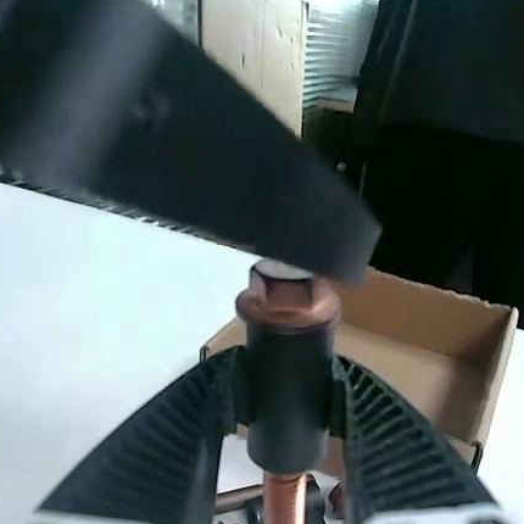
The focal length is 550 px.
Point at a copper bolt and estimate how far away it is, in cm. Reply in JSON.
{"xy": [283, 490], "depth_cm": 13.8}
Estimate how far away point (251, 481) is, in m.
0.289
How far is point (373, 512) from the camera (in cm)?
8.2
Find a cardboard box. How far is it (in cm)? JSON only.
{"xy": [436, 344], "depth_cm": 42.2}
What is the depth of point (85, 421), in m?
0.300
